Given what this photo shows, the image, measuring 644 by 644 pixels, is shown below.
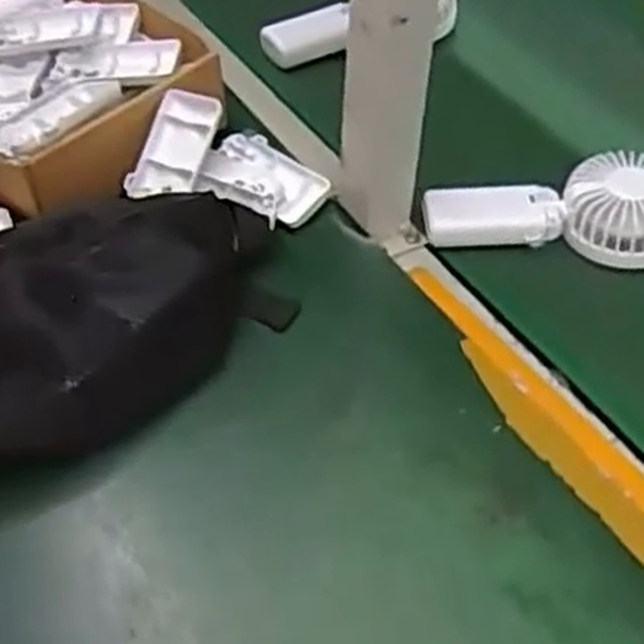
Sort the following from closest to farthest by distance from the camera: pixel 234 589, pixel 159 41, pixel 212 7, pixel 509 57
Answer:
1. pixel 234 589
2. pixel 159 41
3. pixel 509 57
4. pixel 212 7

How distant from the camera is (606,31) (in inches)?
35.80

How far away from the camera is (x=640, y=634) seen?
1.608 ft

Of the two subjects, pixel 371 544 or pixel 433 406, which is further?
pixel 433 406

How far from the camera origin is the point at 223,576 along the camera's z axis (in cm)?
51.3

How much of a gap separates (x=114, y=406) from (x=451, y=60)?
48.4 centimetres

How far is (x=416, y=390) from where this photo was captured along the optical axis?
587 mm

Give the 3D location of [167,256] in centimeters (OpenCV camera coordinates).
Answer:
(-9.1, -3.9, 57.6)

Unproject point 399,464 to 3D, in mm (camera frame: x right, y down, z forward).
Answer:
(43, 80, 558)

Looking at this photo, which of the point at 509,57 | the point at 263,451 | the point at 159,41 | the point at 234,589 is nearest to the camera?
the point at 234,589

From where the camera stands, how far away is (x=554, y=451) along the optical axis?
565 millimetres

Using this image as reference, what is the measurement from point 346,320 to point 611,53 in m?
0.444

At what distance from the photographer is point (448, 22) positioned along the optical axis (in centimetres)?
87.6

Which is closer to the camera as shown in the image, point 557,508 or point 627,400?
point 557,508

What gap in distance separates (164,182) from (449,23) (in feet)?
1.167

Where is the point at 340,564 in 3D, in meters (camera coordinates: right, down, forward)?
(0.010, 0.126, 0.518)

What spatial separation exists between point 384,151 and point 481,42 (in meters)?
0.286

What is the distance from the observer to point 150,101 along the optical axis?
0.679 metres

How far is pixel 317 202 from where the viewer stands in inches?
27.54

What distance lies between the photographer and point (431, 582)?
512mm

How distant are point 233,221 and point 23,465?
21.5 cm

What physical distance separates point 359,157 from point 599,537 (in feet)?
0.978

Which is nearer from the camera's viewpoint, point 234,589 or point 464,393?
point 234,589
